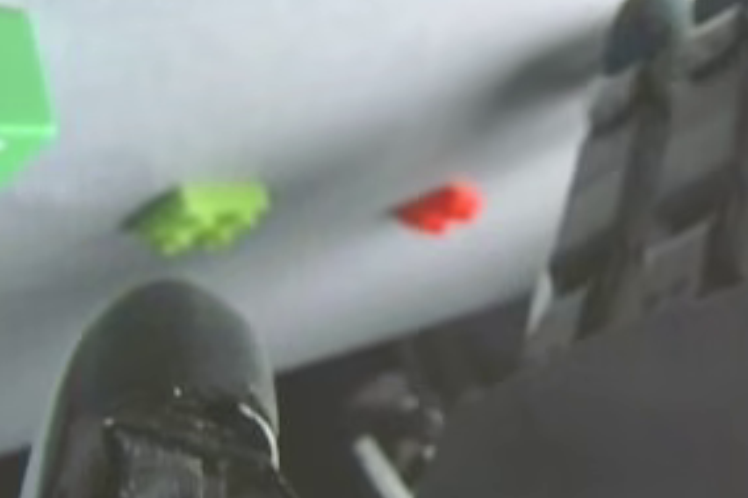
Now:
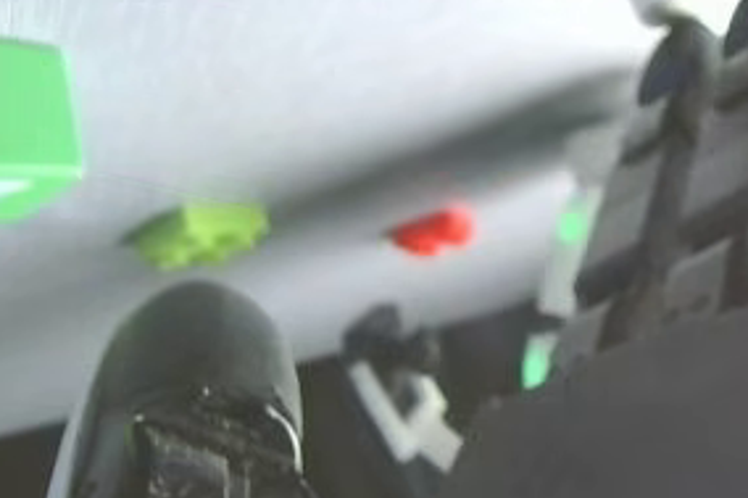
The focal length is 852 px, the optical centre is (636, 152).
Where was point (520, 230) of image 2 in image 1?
[525, 204]
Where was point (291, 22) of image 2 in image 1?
out of view
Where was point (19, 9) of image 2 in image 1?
out of view
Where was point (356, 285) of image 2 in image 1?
[366, 267]
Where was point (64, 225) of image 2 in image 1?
[63, 209]
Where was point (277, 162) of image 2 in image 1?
[268, 133]
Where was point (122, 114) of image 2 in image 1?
[101, 84]
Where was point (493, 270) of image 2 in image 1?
[503, 248]
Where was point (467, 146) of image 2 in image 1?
[461, 111]
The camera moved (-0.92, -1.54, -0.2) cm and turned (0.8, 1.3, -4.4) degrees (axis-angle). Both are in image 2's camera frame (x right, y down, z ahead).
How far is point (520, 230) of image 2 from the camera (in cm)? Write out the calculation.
In image 1: (525, 204)
Lens distortion: small
Without the rotation = (525, 204) rotated by (-0.8, -1.3, 4.4) degrees = (501, 207)
Disparity in y = 207 - 230 = -23 px
Pixels from centre = 207 - 152 = 55 px
Depth = (focal length * move down - pixels from centre * move ahead) / disparity = (852 * (-1.54) - 55 * (-0.2)) / (-23) = (-1312.08 - (-11)) / (-23) = -1301.08 / (-23) = 56.6 cm
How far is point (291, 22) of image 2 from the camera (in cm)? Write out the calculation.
In image 1: out of view, so can't triangulate
Depth by eye ≈ 20.7 cm
